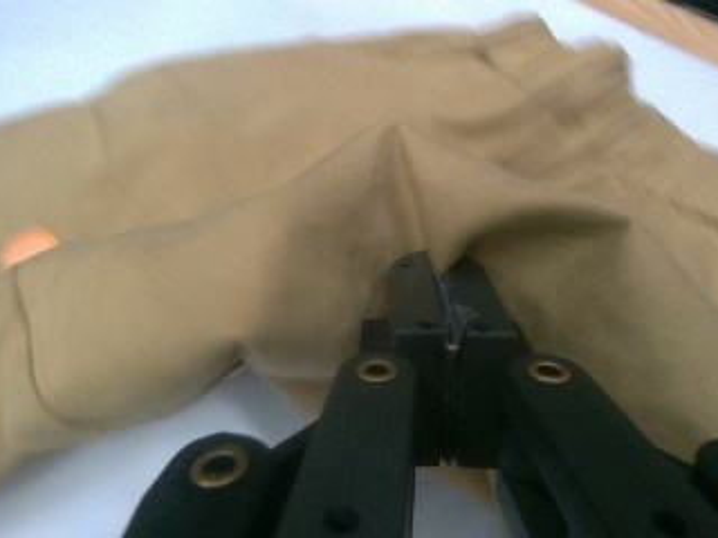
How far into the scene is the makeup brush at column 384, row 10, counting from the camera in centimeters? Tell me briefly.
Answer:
I'd need a view that shows the makeup brush, and this one doesn't.
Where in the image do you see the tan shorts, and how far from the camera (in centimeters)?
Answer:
column 250, row 256, 11.5 centimeters
